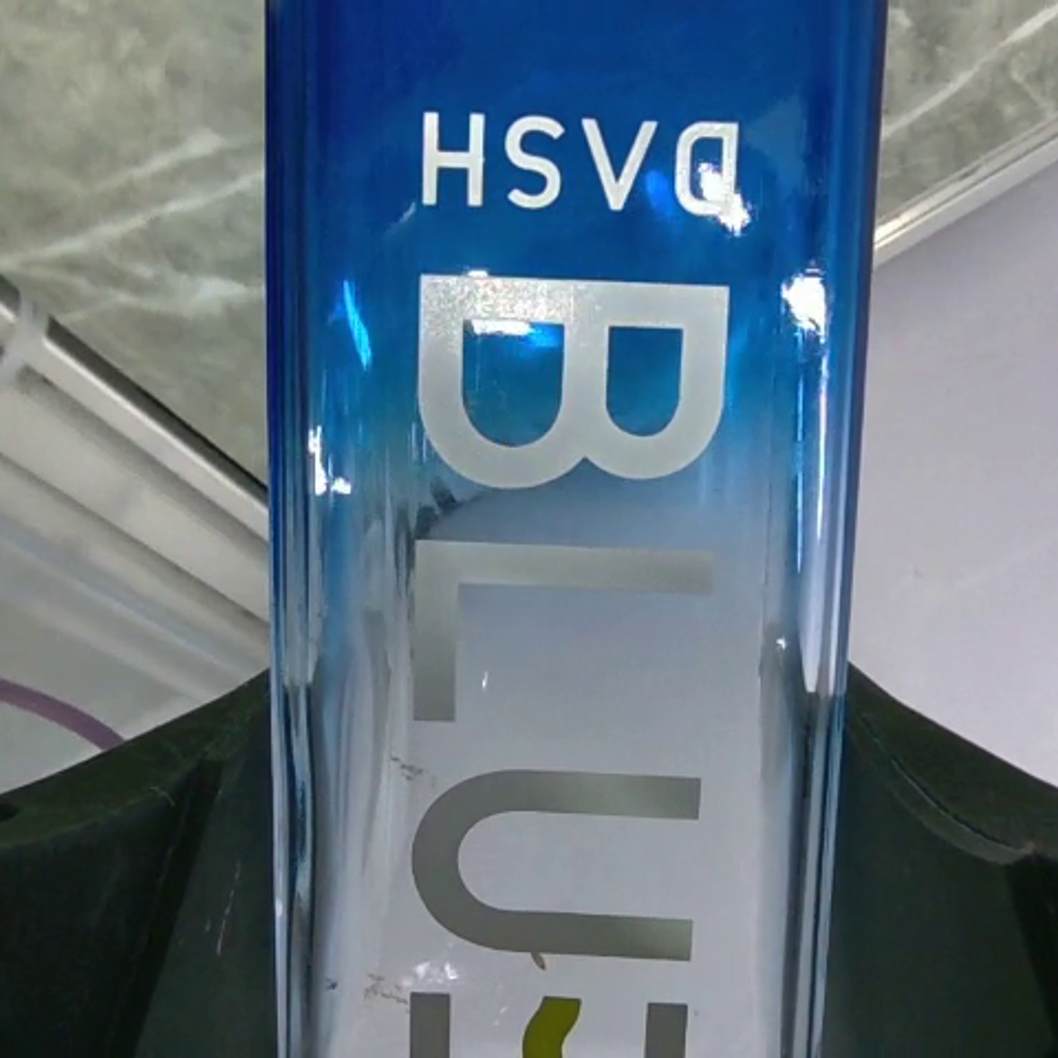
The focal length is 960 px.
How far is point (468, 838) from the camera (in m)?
0.096
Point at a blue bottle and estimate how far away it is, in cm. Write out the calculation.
Location: (571, 175)
Opposite edges: (276, 528), (849, 528)
Size in the image = 849 - 276 = 573 px
True size ~ 5.6 cm
Distance from the camera = focal length * true size / size in the image = 960 * 5.6 / 573 = 9.4 cm
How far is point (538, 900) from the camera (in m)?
0.097
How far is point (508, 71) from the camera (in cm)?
8.7
